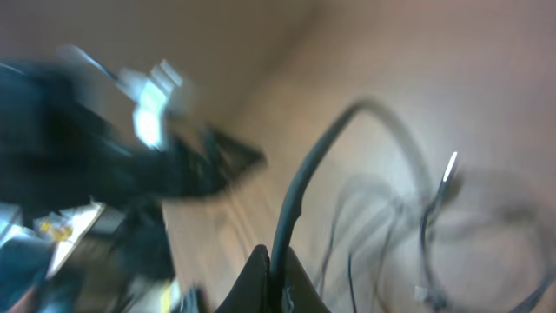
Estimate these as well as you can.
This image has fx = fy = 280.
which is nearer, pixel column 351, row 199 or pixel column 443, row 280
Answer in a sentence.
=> Of pixel column 351, row 199 and pixel column 443, row 280, the lower depth value goes to pixel column 443, row 280.
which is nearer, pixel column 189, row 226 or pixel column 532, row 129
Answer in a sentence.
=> Of pixel column 189, row 226 and pixel column 532, row 129, the lower depth value goes to pixel column 532, row 129.
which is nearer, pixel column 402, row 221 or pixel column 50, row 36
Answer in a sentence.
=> Of pixel column 402, row 221 and pixel column 50, row 36, the lower depth value goes to pixel column 402, row 221.
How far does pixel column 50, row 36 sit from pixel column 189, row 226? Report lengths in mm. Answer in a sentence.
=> A string stretched from pixel column 189, row 226 to pixel column 50, row 36 would measure 549 mm.
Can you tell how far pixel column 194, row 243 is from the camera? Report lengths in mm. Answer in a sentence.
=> In camera coordinates, pixel column 194, row 243 has a depth of 639 mm.
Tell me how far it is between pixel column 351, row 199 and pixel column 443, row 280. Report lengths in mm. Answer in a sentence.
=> Measured in 3D, the distance from pixel column 351, row 199 to pixel column 443, row 280 is 154 mm.
